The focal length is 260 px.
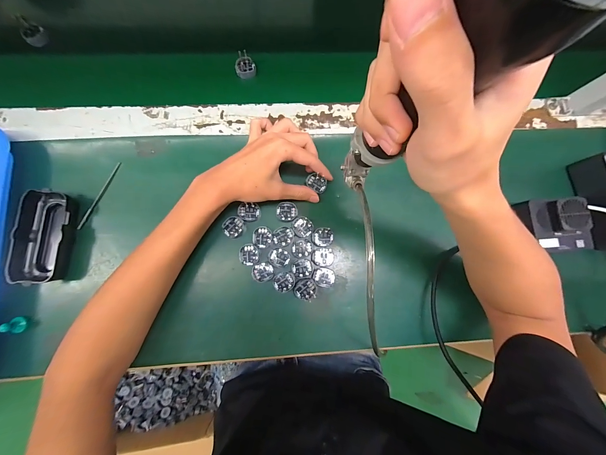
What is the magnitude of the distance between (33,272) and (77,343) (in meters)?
0.142

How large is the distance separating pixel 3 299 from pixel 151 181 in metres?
0.213

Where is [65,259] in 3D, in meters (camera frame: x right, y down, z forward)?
(-0.292, 0.039, 0.318)

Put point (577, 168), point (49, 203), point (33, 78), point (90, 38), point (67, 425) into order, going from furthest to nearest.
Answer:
point (90, 38) → point (33, 78) → point (577, 168) → point (49, 203) → point (67, 425)

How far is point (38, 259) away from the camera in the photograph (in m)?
0.320

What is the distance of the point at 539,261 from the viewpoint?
24.0cm

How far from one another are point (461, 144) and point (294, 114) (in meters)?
0.307

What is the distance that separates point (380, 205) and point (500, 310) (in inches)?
7.33

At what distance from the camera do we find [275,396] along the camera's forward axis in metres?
0.398

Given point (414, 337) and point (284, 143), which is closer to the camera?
point (284, 143)

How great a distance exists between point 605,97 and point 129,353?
2.271ft

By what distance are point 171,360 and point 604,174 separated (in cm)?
60.3

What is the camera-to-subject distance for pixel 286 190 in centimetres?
32.1

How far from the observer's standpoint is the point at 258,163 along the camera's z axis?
29.1cm

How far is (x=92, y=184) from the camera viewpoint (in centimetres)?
34.7

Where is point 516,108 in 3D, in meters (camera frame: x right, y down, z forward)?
(0.092, -0.051, 0.111)

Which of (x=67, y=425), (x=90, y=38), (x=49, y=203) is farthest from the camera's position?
(x=90, y=38)

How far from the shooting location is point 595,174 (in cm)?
35.1

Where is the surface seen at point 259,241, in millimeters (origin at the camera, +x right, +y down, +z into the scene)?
(-56, 18, 335)

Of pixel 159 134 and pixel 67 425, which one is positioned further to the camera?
pixel 159 134

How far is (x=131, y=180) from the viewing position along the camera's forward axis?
1.163 ft

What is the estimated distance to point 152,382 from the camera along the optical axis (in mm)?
811

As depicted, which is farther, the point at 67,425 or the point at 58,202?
the point at 58,202
